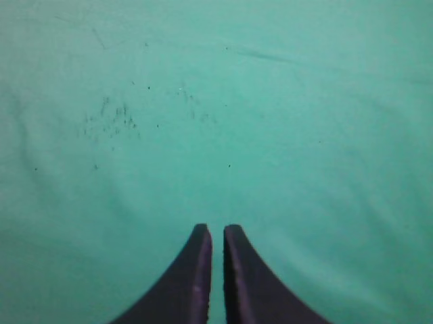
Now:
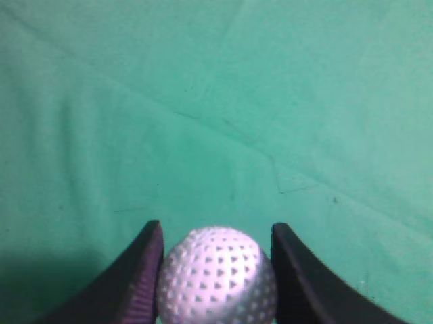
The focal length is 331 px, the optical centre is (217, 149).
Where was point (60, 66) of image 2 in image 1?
out of view
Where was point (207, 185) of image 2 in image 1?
[49, 58]
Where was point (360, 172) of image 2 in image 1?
[165, 26]
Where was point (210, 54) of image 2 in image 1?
out of view
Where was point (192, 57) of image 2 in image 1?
out of view
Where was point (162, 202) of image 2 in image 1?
[13, 76]
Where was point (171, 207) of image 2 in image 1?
[21, 78]
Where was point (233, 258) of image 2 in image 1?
out of view
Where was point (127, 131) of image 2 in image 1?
out of view
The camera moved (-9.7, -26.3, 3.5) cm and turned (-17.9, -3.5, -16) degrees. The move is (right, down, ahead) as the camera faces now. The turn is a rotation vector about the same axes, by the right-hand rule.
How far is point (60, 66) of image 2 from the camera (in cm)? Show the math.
Match in image 1: out of view, so can't triangulate
Estimated depth ≈ 26.7 cm
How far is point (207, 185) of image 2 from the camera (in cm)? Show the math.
Match in image 1: (49, 58)
Lens distortion: small
With the camera's turn undone = (49, 58) rotated by (17.9, 3.5, 16) degrees = (98, -112)
Disparity in y = -112 - 185 = -297 px
Pixels from centre = -112 - 149 = -261 px
Depth = (focal length · move down - pixels from centre · move ahead) / disparity = (331 · (-26.3) - (-261) · 3.5) / (-297) = (-8705.3 - (-913.5)) / (-297) = -7791.8 / (-297) = 26.2 cm
